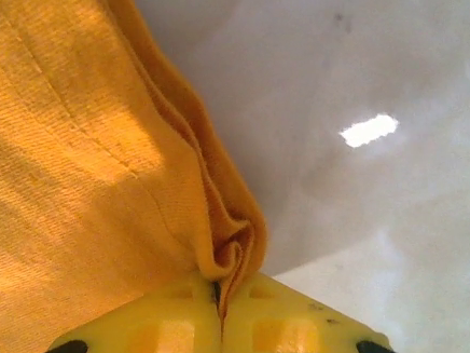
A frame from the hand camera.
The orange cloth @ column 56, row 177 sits 0.044 meters from the gripper's fingertips.
